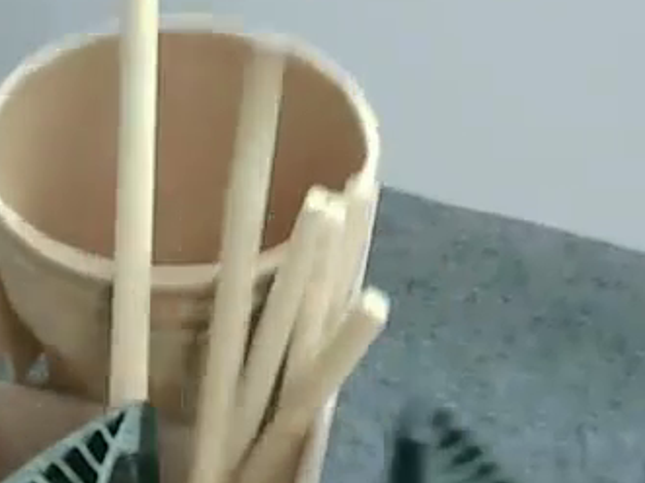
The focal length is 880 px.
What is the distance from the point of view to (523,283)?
0.418m

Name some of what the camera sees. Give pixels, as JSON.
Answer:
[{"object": "paper cup", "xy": [55, 271]}]

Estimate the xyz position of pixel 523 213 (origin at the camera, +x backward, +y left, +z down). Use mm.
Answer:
(-447, -98, -14)

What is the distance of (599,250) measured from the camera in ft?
1.457

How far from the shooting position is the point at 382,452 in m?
0.334

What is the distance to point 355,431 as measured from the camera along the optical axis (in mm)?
339

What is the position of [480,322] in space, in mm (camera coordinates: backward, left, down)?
(-395, -69, 36)

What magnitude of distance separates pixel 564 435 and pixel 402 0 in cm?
20.0

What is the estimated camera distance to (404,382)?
36.2cm

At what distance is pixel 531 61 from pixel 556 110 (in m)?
0.026

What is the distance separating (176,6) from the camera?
0.442 meters

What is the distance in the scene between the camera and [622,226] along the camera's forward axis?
435mm

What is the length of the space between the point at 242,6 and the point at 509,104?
0.136 m

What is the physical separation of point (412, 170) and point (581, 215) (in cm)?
8.3

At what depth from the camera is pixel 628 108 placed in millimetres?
403
